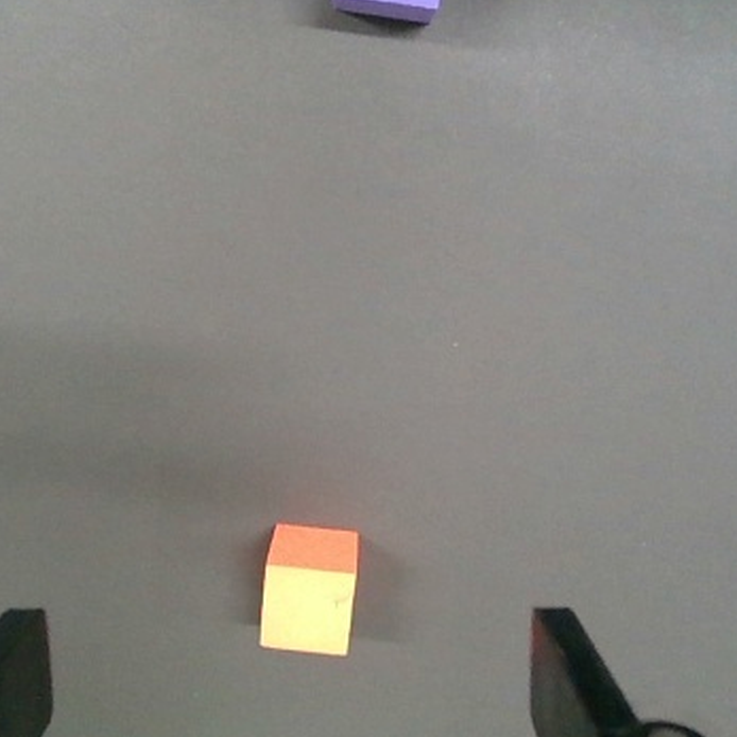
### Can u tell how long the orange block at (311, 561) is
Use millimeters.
84 millimeters

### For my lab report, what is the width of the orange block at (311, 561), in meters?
0.060 meters

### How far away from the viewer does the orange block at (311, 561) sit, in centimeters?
55.9 centimeters

